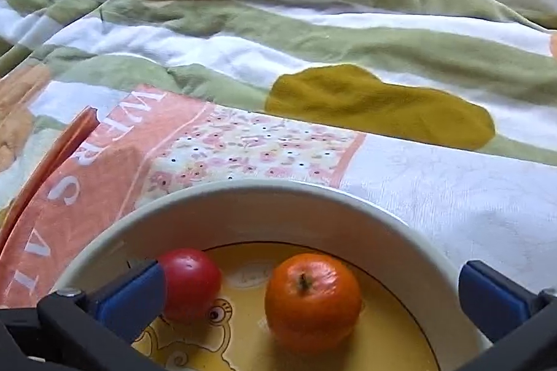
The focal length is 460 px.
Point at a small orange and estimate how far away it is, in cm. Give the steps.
Location: (314, 300)
Endpoints: (264, 303), (362, 303)
Span in the image = 362 - 264 = 98 px
Physical span ≈ 3.8 cm
Distance from the camera = focal length × physical span / span in the image = 460 × 3.8 / 98 = 17.8 cm
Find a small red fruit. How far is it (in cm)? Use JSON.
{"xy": [194, 278], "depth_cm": 18.2}
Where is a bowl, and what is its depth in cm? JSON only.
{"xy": [412, 334], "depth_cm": 17.5}
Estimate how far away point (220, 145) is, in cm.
27.3
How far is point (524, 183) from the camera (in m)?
0.23
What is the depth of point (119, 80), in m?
0.61
